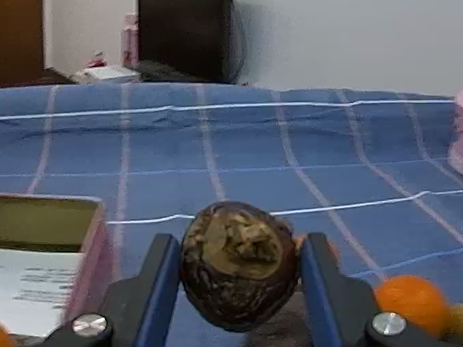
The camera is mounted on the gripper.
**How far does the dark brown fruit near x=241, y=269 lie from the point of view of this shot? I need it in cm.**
Maybe 11.2 centimetres.

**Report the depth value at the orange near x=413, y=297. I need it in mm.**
It's 200 millimetres away.

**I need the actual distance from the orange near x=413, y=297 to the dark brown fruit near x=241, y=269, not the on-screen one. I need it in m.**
0.136 metres or so.

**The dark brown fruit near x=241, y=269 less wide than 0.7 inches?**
No.

